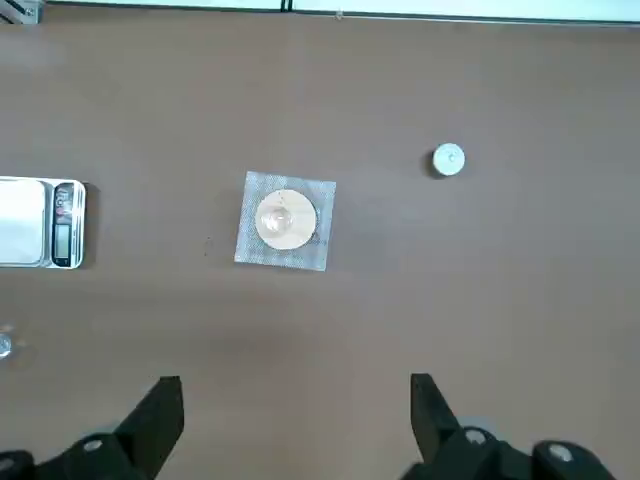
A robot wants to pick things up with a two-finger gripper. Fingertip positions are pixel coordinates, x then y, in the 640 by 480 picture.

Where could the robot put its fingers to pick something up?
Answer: [[433, 144], [455, 180]]

